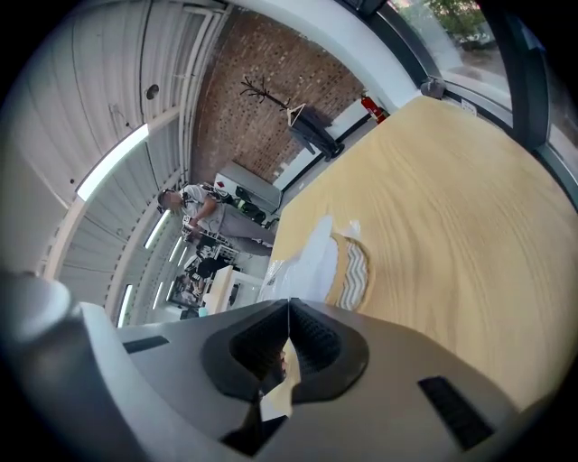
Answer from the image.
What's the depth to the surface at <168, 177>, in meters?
2.832 meters
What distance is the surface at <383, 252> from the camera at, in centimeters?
16.3 centimeters
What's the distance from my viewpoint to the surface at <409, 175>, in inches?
6.5 inches
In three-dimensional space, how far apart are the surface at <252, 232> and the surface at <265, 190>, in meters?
1.684 meters
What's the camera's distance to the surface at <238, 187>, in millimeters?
2608 millimeters
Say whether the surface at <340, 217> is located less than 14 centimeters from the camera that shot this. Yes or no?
No
